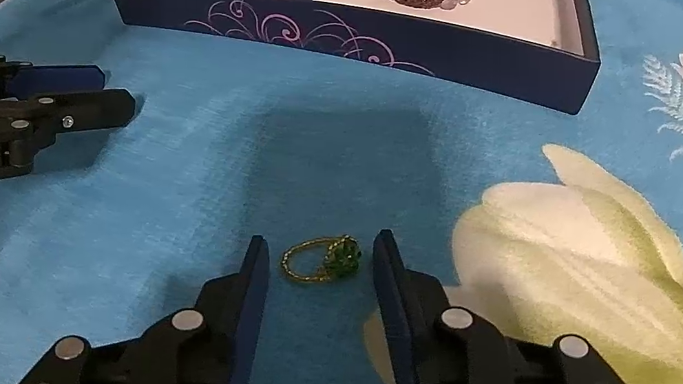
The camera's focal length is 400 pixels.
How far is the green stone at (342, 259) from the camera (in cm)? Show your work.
True size ≈ 1.4 cm
Opposite edges: (333, 279), (352, 240)
Size in pixels = √((352 − 333)² + (279 − 240)²) = 43 px
Distance = focal length × true size / size in pixels = 400 × 1.4 / 43 = 13.0 cm
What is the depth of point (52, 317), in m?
0.12
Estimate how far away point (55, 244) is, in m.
0.14
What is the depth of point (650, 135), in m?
0.14
